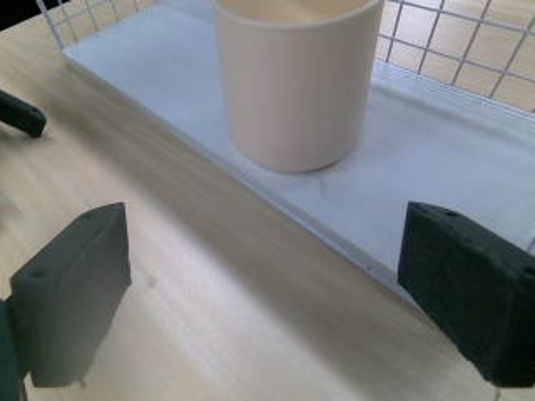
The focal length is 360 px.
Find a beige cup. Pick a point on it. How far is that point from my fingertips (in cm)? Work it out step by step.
Where the fingertips would meet: at (260, 221), depth ~ 11.2 cm
Beige cup: at (295, 44), depth ~ 15.6 cm
Ahead = object depth - fingertip depth = 15.6 - 11.2 = 4.4 cm
Right of the fingertips ~ 1.8 cm
Down from the fingertips ~ -7.4 cm
Total distance = sqrt(ahead**2 + right**2 + down**2) = sqrt(4.4**2 + 1.8**2 + (-7.4)**2) = 8.8 cm
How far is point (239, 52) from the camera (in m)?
0.17
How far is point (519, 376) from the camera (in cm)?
7.0
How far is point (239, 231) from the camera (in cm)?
21.6
